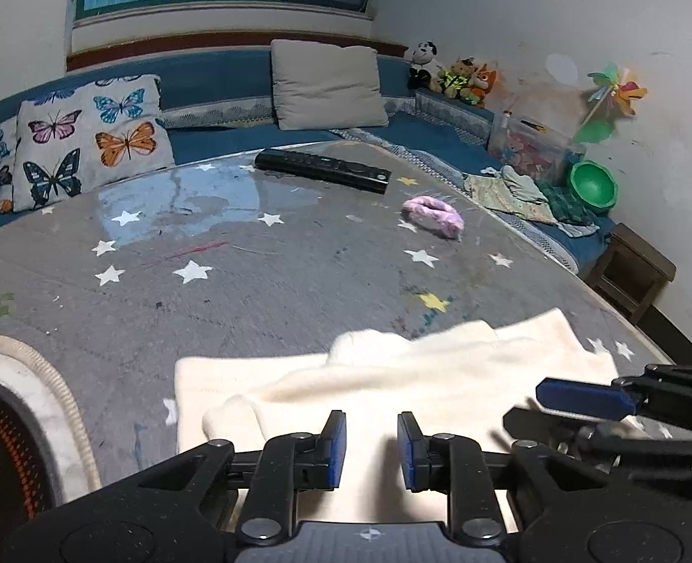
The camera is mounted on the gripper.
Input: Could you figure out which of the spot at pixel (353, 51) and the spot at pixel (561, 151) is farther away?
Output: The spot at pixel (353, 51).
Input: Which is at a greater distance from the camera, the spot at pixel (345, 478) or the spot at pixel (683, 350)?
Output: The spot at pixel (683, 350).
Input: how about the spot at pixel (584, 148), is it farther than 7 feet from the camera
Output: Nope.
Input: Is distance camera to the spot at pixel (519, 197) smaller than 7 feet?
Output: Yep.
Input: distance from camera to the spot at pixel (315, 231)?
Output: 1.1 feet.
